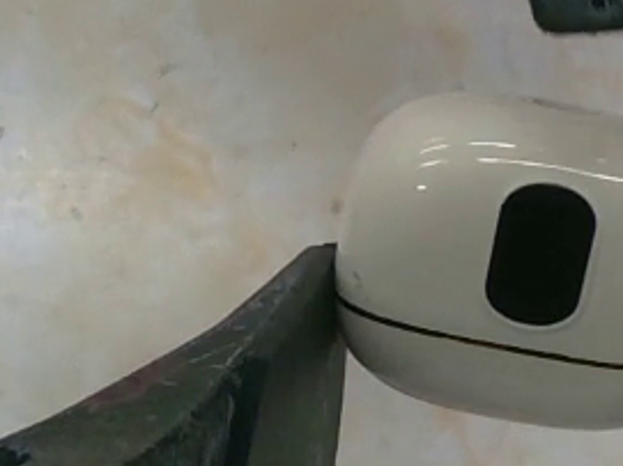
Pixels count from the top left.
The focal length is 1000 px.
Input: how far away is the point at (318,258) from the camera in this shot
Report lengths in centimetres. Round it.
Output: 14
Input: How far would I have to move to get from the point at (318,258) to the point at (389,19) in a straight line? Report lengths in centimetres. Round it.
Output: 18
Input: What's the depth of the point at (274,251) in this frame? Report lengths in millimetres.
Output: 300
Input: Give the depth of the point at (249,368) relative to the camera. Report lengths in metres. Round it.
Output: 0.10
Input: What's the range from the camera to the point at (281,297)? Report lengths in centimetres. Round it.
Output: 13
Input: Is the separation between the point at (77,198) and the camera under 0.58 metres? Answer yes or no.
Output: Yes
